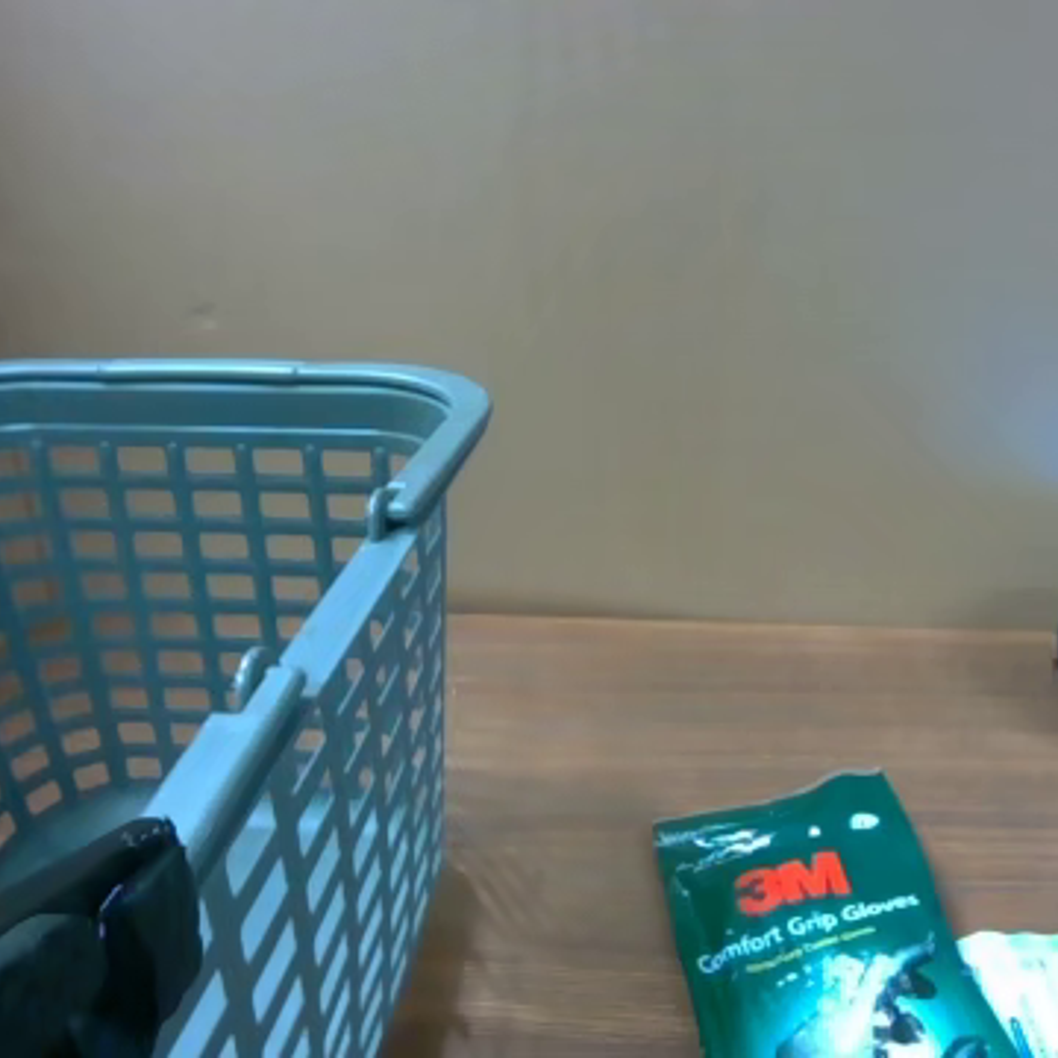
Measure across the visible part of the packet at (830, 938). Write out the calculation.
Actual size ~ 12.6 cm
Opposite edges: (687, 973), (941, 911)
Apparent size = sqrt((941 - 687)**2 + (973 - 911)**2) = 261 px
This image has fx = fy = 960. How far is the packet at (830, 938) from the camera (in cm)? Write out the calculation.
Distance from the camera = focal length * actual size / apparent size = 960 * 12.6 / 261 = 46.3 cm
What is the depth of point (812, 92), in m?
0.615
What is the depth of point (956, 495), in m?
0.728
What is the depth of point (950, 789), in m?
0.601
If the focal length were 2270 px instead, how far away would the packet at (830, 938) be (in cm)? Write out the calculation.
Distance from the camera = focal length * actual size / apparent size = 2270 * 12.6 / 261 = 109.6 cm
